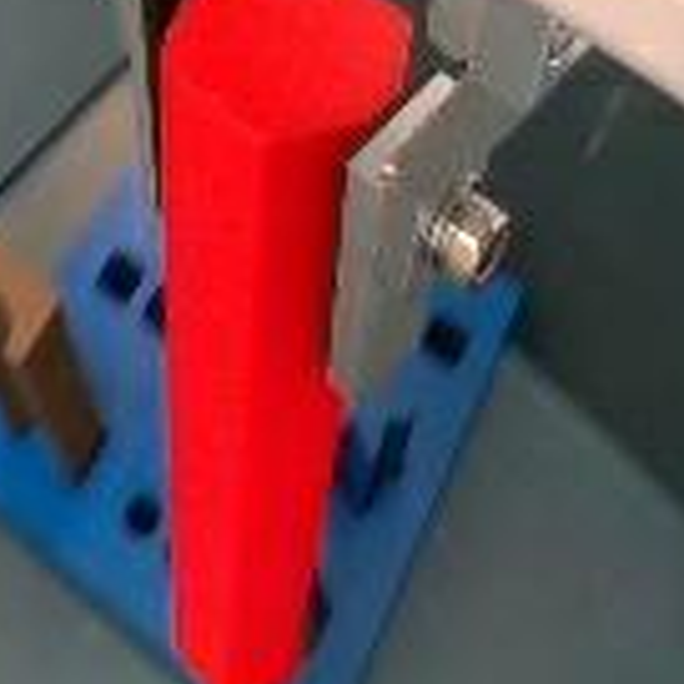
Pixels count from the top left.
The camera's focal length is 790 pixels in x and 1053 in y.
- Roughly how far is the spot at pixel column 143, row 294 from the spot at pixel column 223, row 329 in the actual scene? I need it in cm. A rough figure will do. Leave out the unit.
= 31
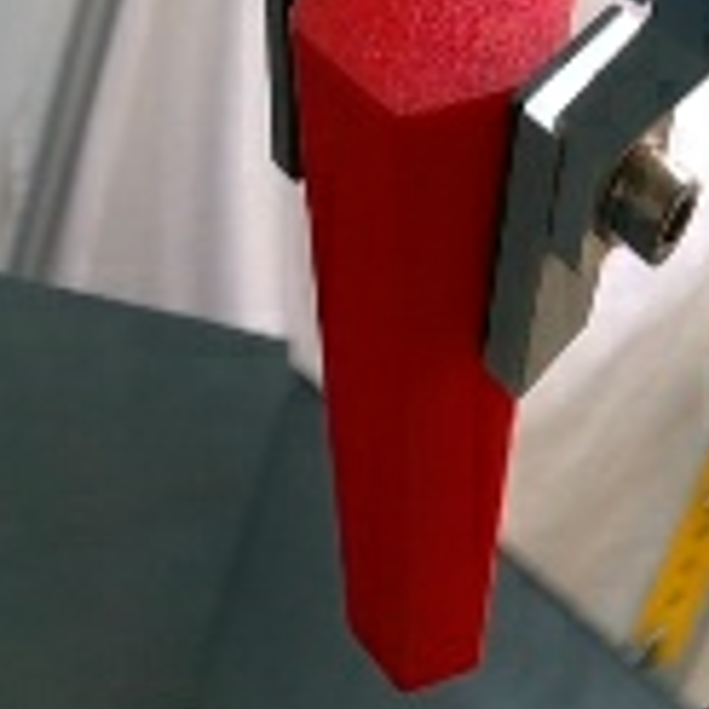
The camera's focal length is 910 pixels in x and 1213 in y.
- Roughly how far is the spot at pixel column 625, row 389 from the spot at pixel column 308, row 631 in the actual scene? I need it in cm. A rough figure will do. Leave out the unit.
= 26
